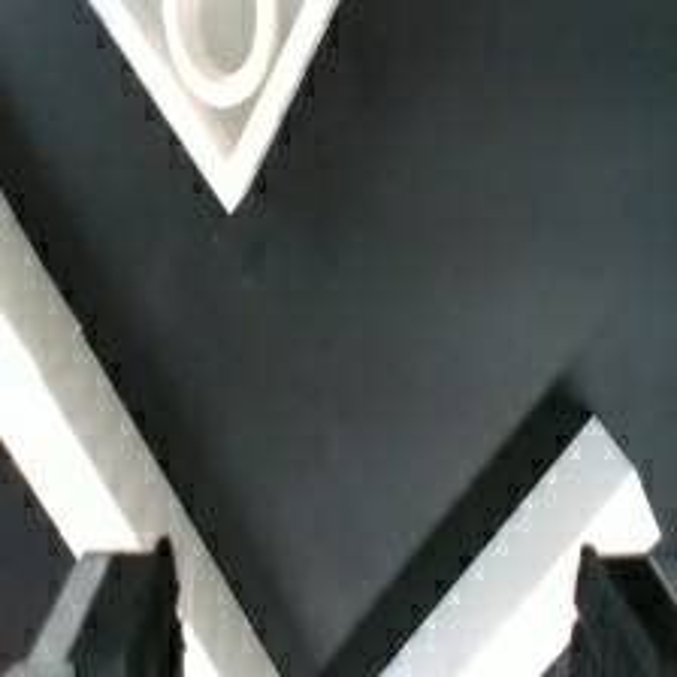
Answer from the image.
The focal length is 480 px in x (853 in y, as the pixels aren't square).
<question>How far is the point at (479, 355) from where the picture was taken? Round it.</question>
<answer>20 cm.</answer>
<question>Need depth of the point at (170, 285) from the camera. Round it.</question>
<answer>19 cm.</answer>
<question>What distance separates the point at (605, 391) from the point at (237, 645)? Round it.</question>
<answer>17 cm.</answer>
<question>Taking depth into account, what's the distance between the point at (200, 173) and the point at (566, 615)? Round it.</question>
<answer>17 cm.</answer>
